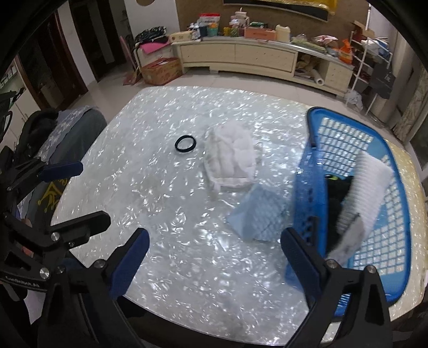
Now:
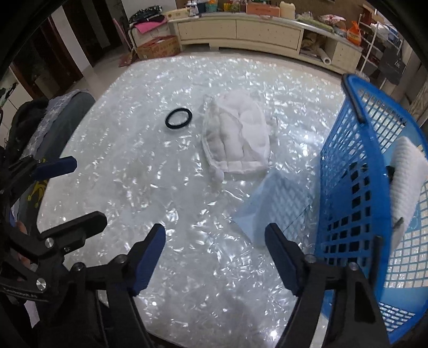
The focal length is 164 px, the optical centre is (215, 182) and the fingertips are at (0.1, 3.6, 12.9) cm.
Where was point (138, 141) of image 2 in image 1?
[152, 160]
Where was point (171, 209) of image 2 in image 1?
[180, 213]
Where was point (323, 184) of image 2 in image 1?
[297, 194]
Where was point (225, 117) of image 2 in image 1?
[222, 144]
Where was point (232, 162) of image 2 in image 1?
[227, 178]
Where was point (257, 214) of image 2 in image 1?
[244, 216]
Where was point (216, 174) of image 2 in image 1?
[215, 188]
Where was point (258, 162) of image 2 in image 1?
[245, 179]
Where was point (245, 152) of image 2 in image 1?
[236, 171]
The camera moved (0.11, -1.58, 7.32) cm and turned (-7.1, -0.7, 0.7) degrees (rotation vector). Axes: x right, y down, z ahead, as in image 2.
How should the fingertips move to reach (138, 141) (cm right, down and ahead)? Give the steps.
In image 1: (152, 160)
Lens distortion: too large to triangulate
Depth by eye ≈ 25.8 cm
Right of the camera ≈ -13.4 cm
Down from the camera ≈ -7.1 cm
Offset = (right, down, depth) − fingertips = (-13.4, -7.1, 25.8) − (0.1, 3.6, 12.9) = (-13.5, -10.7, 12.9) cm
Is that point where the fingertips would close? no
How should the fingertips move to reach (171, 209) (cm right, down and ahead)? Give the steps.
In image 1: (180, 213)
Lens distortion: small
Corrected for the turn = (180, 213) rotated by (7.1, 0.7, -0.7) degrees = (183, 193)
Shift in y = 193 − 209 = -16 px
Pixels from centre = 193 − 182 = 11 px
Depth = (focal length × move down − pixels from centre × move ahead) / shift = (164 × (-1.58) − 11 × 7.32) / (-16) = (-259.12 − 80.52) / (-16) = -339.64 / (-16) = 21.2 cm
Right of the camera ≈ -5.8 cm
Down from the camera ≈ 3.7 cm
Offset = (right, down, depth) − fingertips = (-5.8, 3.7, 21.2) − (0.1, 3.6, 12.9) = (-5.9, 0.1, 8.3) cm
Is that point where the fingertips would close? no
